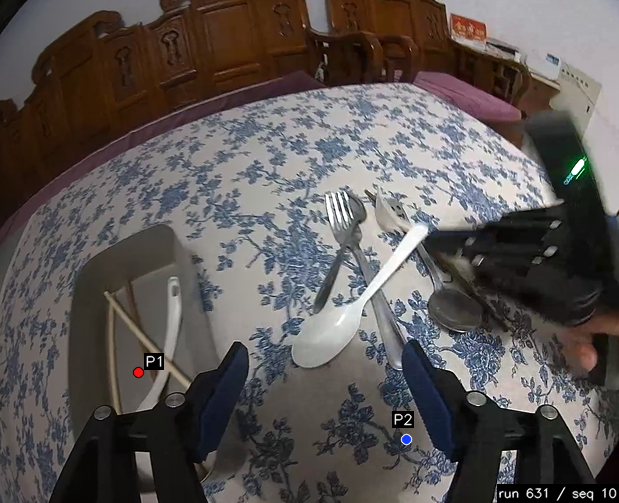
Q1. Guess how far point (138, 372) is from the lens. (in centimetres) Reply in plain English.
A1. 18.5 centimeters.

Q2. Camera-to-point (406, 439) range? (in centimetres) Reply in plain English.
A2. 14.4 centimeters, roughly.

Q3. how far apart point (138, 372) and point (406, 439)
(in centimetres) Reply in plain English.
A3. Around 22.2 centimeters, point to point.

